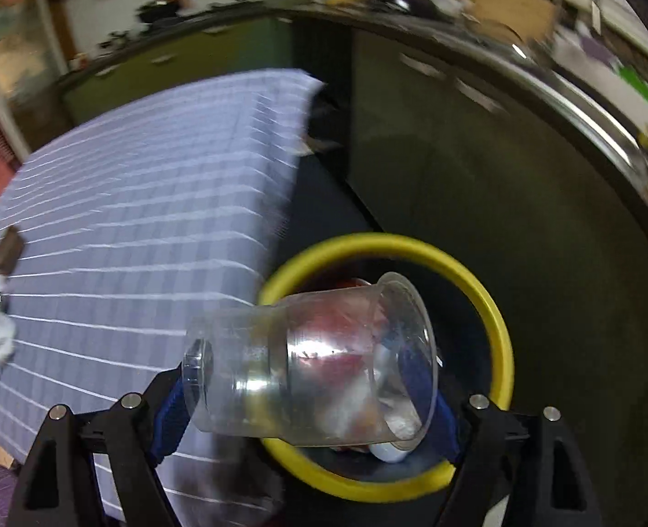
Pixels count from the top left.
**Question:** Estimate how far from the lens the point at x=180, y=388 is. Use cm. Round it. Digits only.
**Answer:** 8

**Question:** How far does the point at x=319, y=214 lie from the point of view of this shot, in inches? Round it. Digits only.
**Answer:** 47

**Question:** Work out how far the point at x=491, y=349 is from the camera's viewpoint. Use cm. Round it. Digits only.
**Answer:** 22

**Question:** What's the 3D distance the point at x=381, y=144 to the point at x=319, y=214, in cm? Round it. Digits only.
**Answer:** 45

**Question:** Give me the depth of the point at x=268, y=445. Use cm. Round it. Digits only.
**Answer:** 17

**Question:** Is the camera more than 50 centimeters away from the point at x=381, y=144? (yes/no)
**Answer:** Yes.

